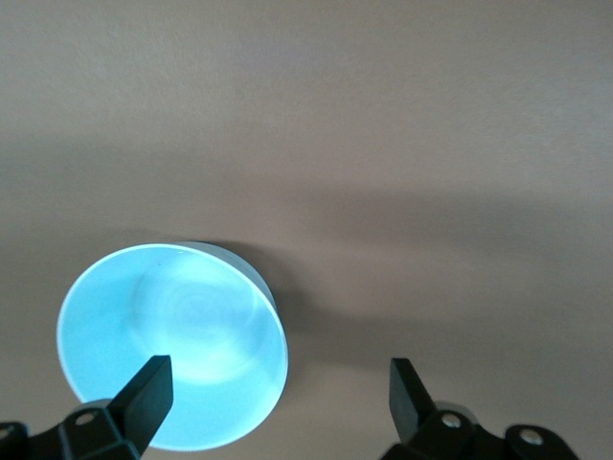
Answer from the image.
| left or right the sky-blue round smooth bowl at <190, 302> | left |
